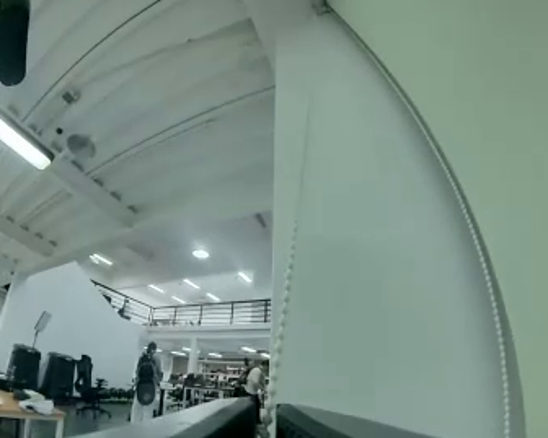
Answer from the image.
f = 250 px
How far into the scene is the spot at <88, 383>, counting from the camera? Approx. 307 cm.
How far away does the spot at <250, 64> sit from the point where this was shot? Approx. 128 cm.
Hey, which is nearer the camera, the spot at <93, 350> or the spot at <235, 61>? The spot at <235, 61>.
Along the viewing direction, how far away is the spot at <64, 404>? Approx. 257 cm.
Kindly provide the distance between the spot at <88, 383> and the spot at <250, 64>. Approx. 516 cm.
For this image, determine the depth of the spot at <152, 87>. Approx. 133 cm.
